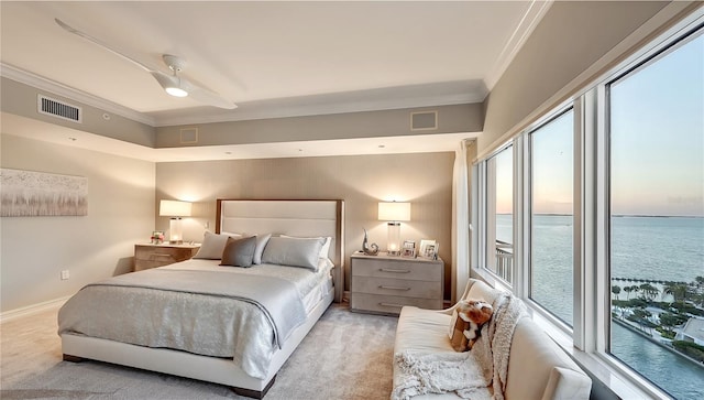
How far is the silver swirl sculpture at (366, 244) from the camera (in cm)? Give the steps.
Edges: (363, 229), (379, 250)
Actual size ~ 36.2 cm
Size in pixels = sqrt((379 - 363)**2 + (250 - 229)**2) = 26 px
Focal length ~ 270 px
Depth = focal length * actual size / size in pixels = 270 * 36.2 / 26 = 375.9 cm
